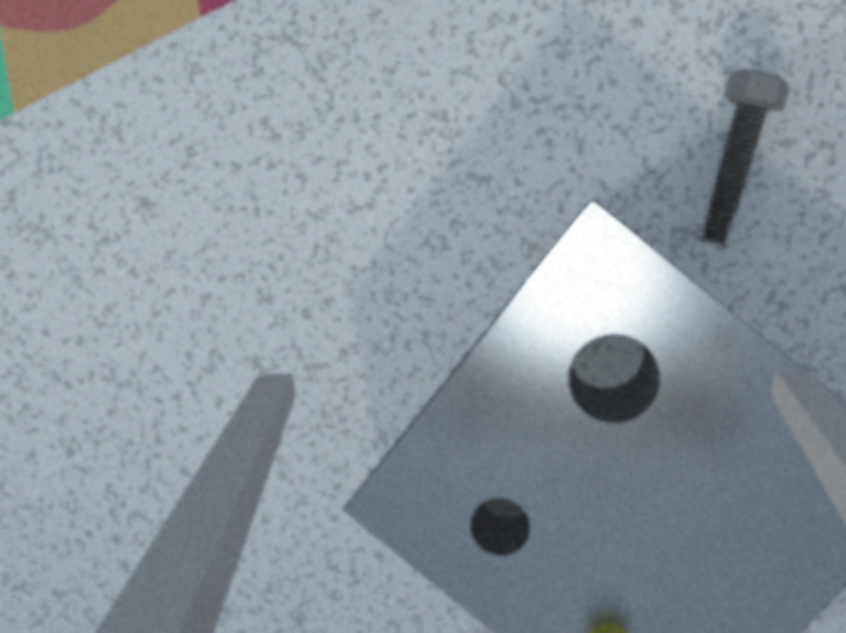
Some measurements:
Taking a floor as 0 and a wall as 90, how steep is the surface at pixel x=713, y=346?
0 degrees
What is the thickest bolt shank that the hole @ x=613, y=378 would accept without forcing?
0.8 inches
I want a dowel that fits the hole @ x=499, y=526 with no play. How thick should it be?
0.5 inches
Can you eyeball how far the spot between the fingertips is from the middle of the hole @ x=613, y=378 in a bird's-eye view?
0.6 inches
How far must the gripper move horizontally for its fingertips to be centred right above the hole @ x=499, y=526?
1.6 inches
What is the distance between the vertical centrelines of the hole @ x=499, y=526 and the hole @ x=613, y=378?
1.6 inches
